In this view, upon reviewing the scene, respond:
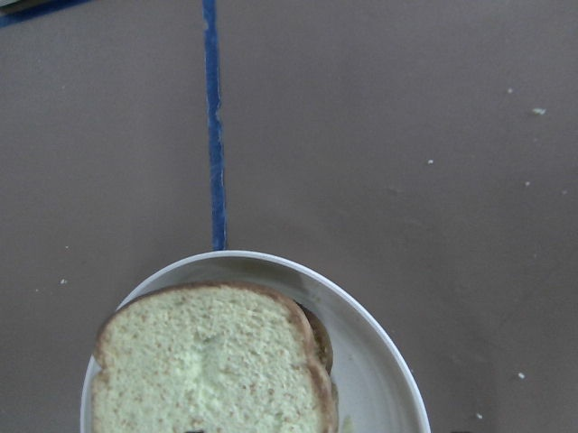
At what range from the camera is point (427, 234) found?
22.9 cm

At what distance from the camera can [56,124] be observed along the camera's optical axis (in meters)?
0.307

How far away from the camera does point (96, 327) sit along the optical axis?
0.947ft

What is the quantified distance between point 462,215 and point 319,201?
3.12 inches

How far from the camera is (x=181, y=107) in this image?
0.277 metres

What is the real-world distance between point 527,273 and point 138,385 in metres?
0.203

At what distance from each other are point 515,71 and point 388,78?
2.56 inches

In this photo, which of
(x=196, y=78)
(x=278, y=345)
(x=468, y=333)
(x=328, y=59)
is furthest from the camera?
(x=196, y=78)

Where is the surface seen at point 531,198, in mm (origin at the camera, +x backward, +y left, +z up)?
(-215, -124, 8)

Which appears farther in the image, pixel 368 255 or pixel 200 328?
pixel 368 255

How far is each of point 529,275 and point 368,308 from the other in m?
0.084

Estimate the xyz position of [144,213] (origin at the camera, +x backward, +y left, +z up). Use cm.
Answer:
(-28.2, 9.8, 0.1)

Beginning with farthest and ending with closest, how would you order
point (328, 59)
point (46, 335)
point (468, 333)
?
point (46, 335) > point (328, 59) > point (468, 333)

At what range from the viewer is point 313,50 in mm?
252

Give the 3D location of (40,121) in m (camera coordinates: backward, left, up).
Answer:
(-0.312, 0.187, 0.070)

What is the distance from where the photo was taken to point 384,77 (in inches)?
9.43

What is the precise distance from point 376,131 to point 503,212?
0.081 meters

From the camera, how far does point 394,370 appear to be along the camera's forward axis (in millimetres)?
214

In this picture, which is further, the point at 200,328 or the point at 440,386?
the point at 440,386

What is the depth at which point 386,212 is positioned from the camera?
0.235 meters

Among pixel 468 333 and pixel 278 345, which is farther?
pixel 468 333

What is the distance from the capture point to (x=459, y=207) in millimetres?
225

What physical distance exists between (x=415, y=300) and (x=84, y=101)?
263mm
